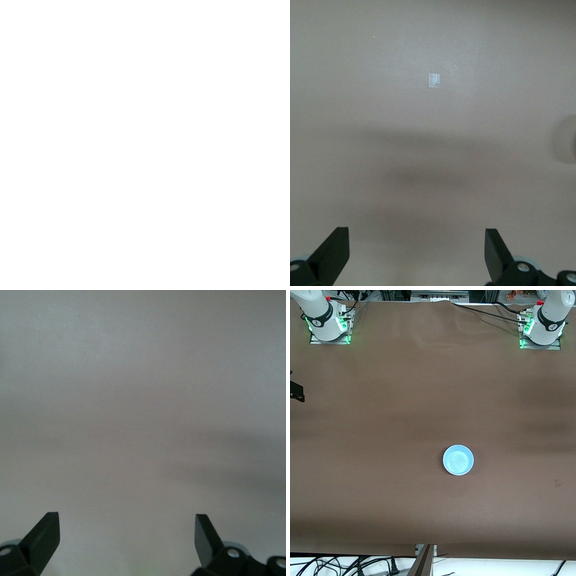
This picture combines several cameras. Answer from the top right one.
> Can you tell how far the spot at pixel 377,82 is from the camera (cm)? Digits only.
51.6
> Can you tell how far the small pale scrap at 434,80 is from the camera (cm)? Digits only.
51.4
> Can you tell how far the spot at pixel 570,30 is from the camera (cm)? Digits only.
48.7
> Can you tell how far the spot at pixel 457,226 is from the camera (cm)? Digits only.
58.4
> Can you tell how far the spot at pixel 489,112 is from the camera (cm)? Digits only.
52.8
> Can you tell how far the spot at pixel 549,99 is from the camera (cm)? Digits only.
52.1
